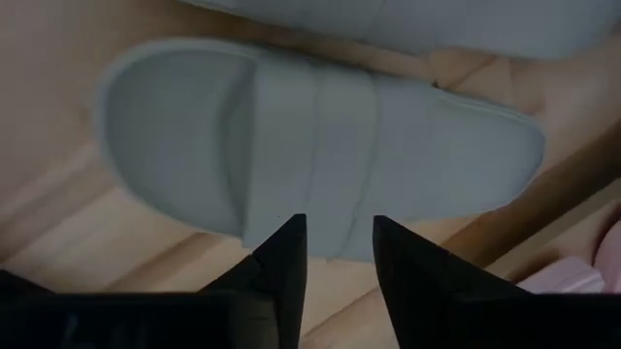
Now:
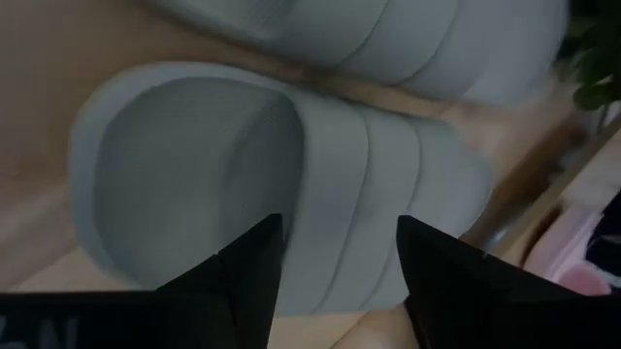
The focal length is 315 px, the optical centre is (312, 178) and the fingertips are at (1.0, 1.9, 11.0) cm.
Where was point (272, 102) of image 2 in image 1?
[248, 68]
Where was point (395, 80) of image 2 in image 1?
[359, 36]
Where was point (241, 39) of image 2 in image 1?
[211, 7]
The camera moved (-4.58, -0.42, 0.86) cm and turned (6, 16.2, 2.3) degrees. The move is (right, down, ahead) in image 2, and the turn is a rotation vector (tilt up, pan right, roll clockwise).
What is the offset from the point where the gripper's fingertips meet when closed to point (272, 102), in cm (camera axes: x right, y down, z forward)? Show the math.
In image 1: (248, 68)
Lens distortion: small
Without the rotation = (248, 68) rotated by (-6, -16.2, -2.3) degrees = (146, 99)
Parallax in x = 146 - 272 = -126 px
Pixels from centre = 146 - 312 = -166 px
Depth = (focal length * move right - pixels from centre * move ahead) / parallax = (315 * (-4.58) - (-166) * 0.86) / (-126) = (-1442.7 - (-142.76)) / (-126) = -1299.94 / (-126) = 10.3 cm
Right of the camera = (x - centre x) * depth / focal length = (272 - 312) * 10.3 / 315 = -1.3 cm
Down from the camera = (y - centre y) * depth / focal length = (102 - 178) * 10.3 / 315 = -2.5 cm
From the fingertips = (right, down, depth) - fingertips = (-1.3, -2.5, 10.3) - (1.0, 1.9, 11.0) = (-2.3, -4.4, -0.7) cm
If I closed now, would that point be between the fingertips? no
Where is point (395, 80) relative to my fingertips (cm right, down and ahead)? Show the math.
In image 1: (359, 36)
Lens distortion: small
Without the rotation = (359, 36) rotated by (-6, -16.2, -2.3) degrees = (264, 74)
Parallax in x = 264 - 395 = -131 px
Pixels from centre = 264 - 312 = -48 px
Depth = (focal length * move right - pixels from centre * move ahead) / parallax = (315 * (-4.58) - (-48) * 0.86) / (-131) = (-1442.7 - (-41.28)) / (-131) = -1401.42 / (-131) = 10.7 cm
Right of the camera = (x - centre x) * depth / focal length = (395 - 312) * 10.7 / 315 = 2.8 cm
Down from the camera = (y - centre y) * depth / focal length = (80 - 178) * 10.7 / 315 = -3.3 cm
From the fingertips = (right, down, depth) - fingertips = (2.8, -3.3, 10.7) - (1.0, 1.9, 11.0) = (1.8, -5.2, -0.3) cm
If I closed now, would that point be between the fingertips? no
